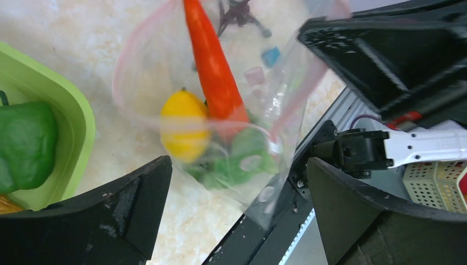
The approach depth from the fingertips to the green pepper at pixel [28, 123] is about 0.07m.
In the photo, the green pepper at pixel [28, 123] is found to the left of the gripper.
